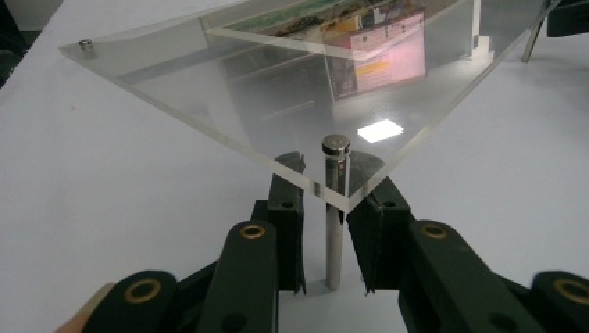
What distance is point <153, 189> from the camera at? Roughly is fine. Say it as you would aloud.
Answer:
fifteen centimetres
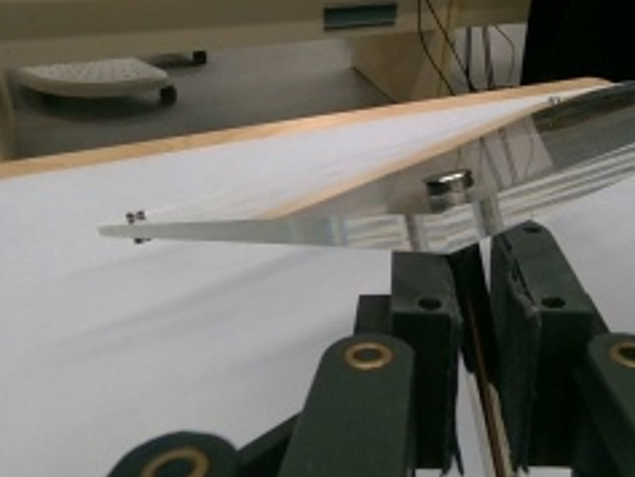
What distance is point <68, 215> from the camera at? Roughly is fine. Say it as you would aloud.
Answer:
thirty-nine centimetres
